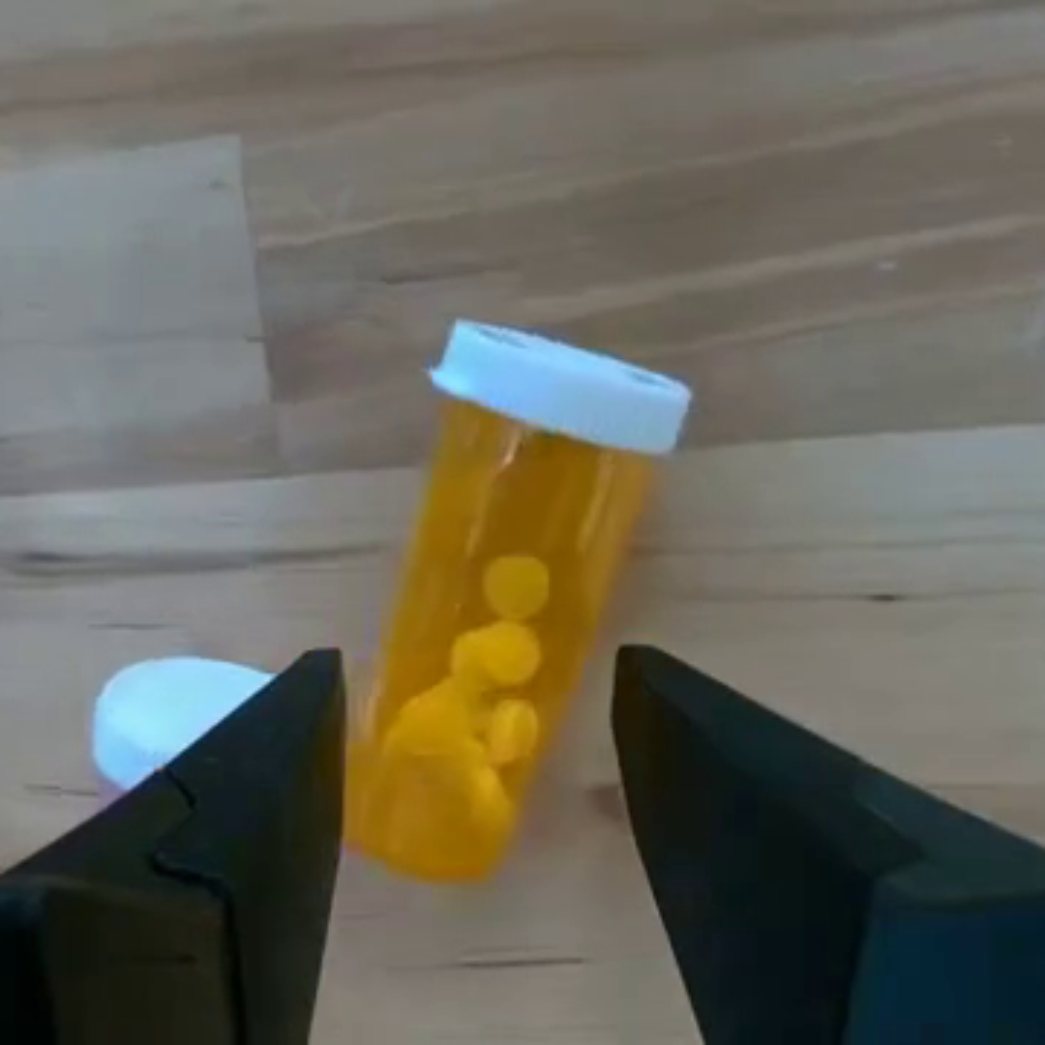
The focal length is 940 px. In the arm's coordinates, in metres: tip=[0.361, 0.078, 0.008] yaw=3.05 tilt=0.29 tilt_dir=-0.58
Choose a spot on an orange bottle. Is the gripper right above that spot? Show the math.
Orange bottle: at (494, 654)
Going straight down, the gripper lands at: (495, 682)
Gap right in the picture ≈ 0.001 m
Gap up in the picture ≈ 0.005 m
Picture right, in the arm's axes = (cos(yaw), sin(yaw)) = (cos(3.05), sin(3.05)) = (-0.996, 0.091)
Picture up, in the arm's axes = (-sin(yaw), cos(yaw)) = (-0.091, -0.996)
Move = gap right × picture right + gap up × picture up = 0.001 × (-0.996, 0.091) + 0.005 × (-0.091, -0.996) = (-0.001, -0.005) m
Target = tip + move = (0.361, 0.078) + (-0.001, -0.005) = (0.360, 0.073) m
Length of the move = √((-0.001)² + (-0.005)²) = 0.005 m
Lined up (within 0.02 m)? 0.005 < 0.02, so yes
